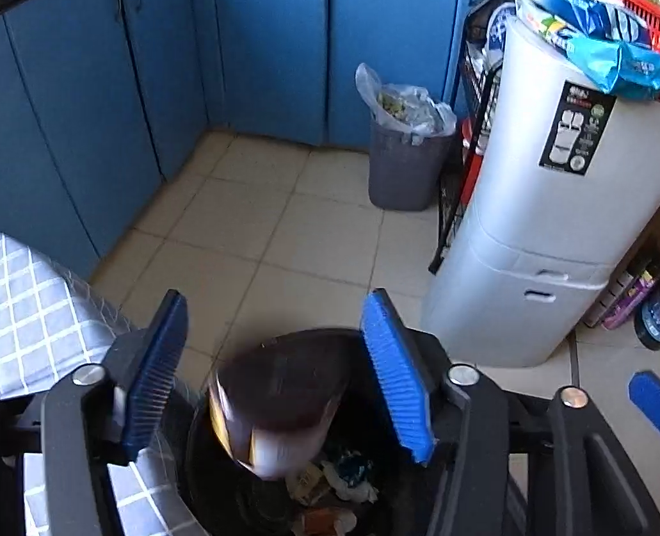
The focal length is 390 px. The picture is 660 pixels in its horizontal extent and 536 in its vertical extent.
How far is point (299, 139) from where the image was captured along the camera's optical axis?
1.372 meters

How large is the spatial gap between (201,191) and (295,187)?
31.2cm

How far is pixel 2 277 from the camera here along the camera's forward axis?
25.1 cm

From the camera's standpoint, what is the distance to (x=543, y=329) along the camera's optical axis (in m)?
0.785

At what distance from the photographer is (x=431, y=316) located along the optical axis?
35.90 inches

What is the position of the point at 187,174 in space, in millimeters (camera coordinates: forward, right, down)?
(1275, -489, -318)

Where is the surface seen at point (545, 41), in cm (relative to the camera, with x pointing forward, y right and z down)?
(42.4, 31.4, -29.2)

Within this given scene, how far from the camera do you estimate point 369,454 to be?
0.466 metres

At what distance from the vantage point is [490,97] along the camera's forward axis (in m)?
0.653

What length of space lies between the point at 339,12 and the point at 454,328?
3.009ft

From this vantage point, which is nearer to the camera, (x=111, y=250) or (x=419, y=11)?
(x=419, y=11)

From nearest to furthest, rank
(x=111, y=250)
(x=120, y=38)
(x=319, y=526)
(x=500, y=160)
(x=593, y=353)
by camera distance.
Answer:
1. (x=319, y=526)
2. (x=500, y=160)
3. (x=120, y=38)
4. (x=593, y=353)
5. (x=111, y=250)

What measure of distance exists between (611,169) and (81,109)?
1053mm

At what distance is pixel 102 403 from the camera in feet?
0.225

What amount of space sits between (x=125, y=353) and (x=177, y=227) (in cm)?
113.2

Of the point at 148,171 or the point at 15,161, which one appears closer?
the point at 15,161

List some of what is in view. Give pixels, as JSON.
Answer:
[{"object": "black bin", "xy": [212, 511]}, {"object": "blurred brown bottle", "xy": [281, 410]}]

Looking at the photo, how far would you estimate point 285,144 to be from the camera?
1.417 meters
